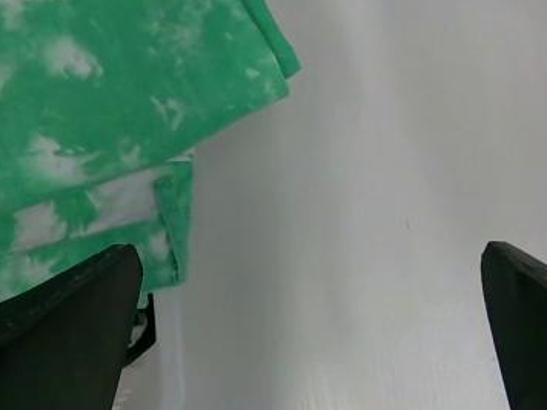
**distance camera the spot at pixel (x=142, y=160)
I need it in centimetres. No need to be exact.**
33 cm

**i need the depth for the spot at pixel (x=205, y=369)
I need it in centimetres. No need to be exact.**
44 cm

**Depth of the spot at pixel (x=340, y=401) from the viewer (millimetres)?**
438 mm

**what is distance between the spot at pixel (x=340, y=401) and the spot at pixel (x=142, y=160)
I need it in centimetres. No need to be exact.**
23 cm

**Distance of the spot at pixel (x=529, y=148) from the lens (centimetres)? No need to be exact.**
47 cm

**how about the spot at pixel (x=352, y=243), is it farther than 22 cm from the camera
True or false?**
true

